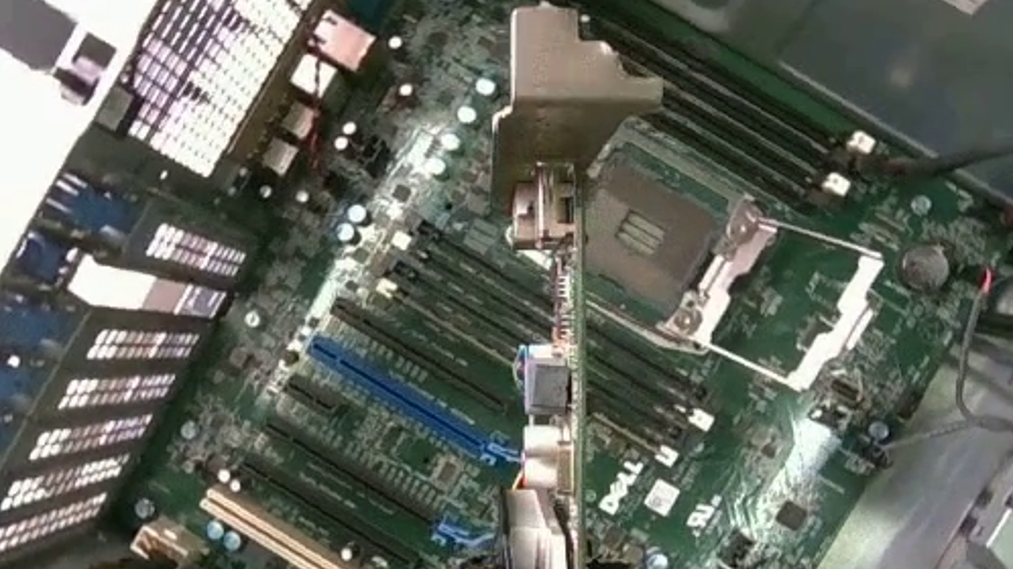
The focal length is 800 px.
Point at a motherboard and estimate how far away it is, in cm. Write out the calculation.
Location: (778, 301)
Endpoints: (242, 185), (839, 529)
Span in pixels = √((839 - 242)² + (529 - 185)²) = 689 px
Actual span ≈ 30.3 cm
Depth = focal length · actual span / span in pixels = 800 · 30.3 / 689 = 35.2 cm
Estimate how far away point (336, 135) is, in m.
0.356
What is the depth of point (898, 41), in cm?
28.6
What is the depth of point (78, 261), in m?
0.252
